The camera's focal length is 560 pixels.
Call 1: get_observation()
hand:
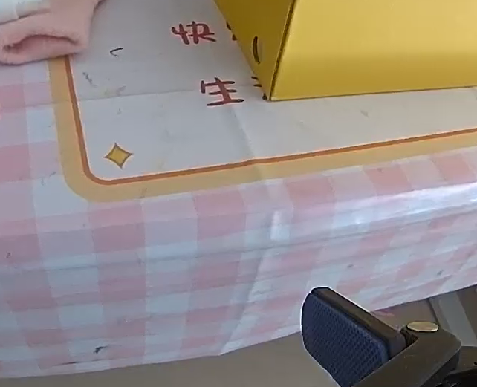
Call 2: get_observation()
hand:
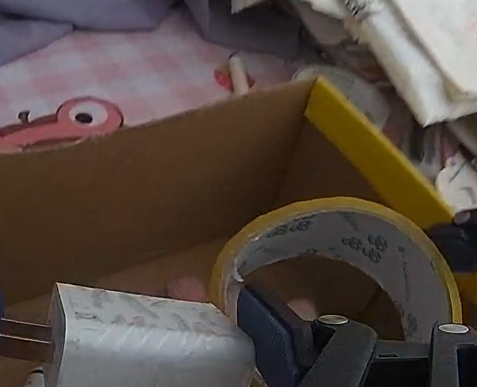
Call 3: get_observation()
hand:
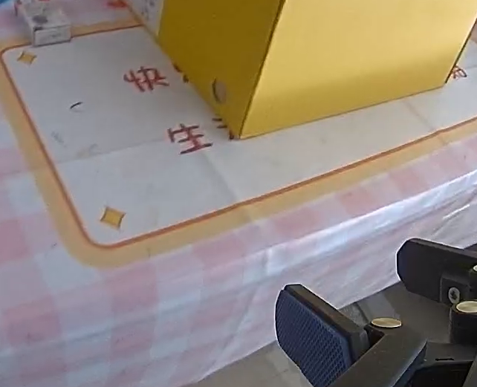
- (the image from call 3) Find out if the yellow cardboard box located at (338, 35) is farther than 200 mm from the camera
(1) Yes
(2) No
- 1
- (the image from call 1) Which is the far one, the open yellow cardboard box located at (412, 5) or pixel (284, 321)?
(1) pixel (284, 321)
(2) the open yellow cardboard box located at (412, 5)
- 1
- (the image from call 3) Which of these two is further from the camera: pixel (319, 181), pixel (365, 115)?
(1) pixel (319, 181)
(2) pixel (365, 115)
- 2
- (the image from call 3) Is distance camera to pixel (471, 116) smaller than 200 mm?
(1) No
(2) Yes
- 1
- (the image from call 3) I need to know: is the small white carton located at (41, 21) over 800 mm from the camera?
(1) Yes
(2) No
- 2
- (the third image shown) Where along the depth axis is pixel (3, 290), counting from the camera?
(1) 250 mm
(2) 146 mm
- 1
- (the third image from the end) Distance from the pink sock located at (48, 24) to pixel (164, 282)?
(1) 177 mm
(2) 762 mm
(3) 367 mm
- 1
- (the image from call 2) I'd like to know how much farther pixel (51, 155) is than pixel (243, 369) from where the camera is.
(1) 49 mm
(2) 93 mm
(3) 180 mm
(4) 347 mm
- 2
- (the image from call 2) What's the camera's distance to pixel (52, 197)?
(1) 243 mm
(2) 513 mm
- 1
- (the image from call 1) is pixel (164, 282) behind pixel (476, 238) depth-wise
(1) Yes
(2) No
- 2
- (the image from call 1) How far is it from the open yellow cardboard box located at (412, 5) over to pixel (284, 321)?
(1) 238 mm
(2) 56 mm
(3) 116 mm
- 1
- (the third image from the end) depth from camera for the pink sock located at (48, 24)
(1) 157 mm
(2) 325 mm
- 2
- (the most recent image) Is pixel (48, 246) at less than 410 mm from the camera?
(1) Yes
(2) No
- 1
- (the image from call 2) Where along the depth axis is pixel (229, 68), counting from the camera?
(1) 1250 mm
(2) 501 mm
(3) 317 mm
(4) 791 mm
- 2
